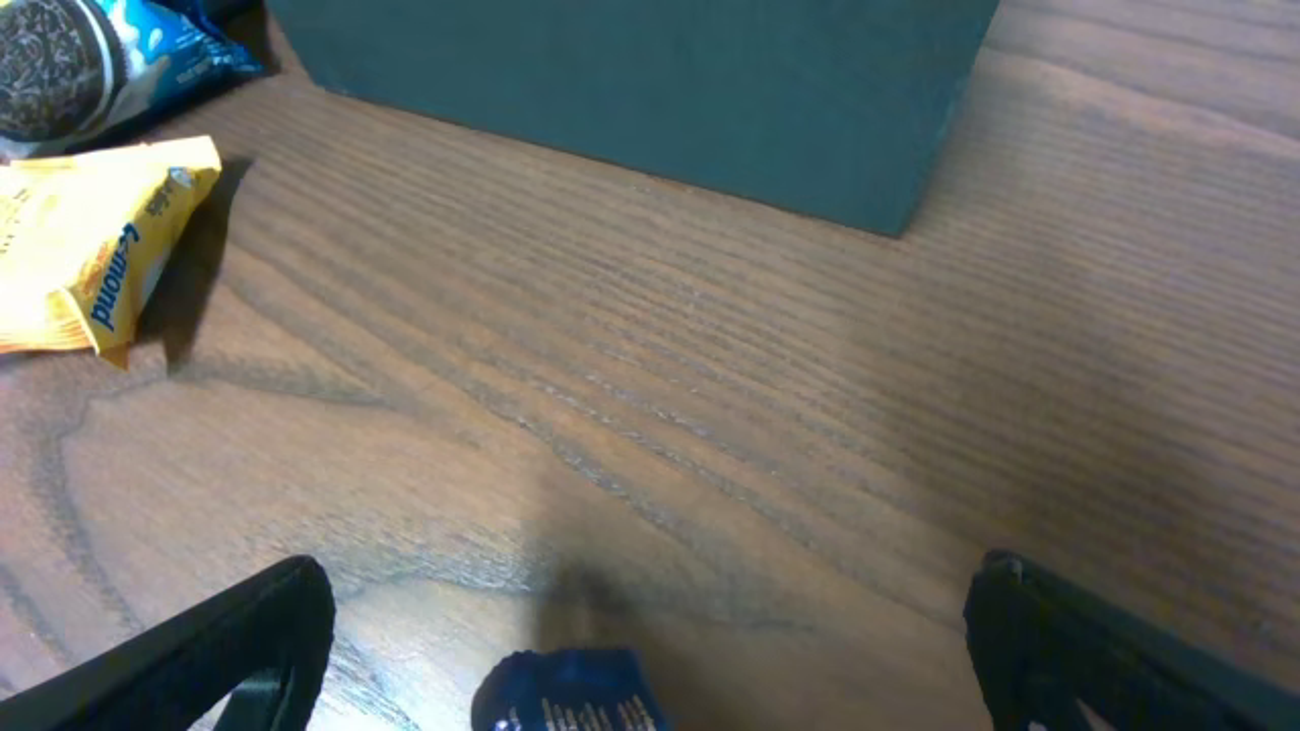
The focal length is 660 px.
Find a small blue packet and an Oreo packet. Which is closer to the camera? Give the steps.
Small blue packet: pixel (571, 689), depth ≈ 11.8 cm
Oreo packet: pixel (106, 59), depth ≈ 20.1 cm
Comparison: 11.8 < 20.1
Closer: small blue packet
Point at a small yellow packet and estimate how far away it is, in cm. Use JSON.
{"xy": [96, 206], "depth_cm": 17.6}
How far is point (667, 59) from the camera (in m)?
0.16
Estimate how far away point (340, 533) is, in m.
0.15
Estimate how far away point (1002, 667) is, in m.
0.09
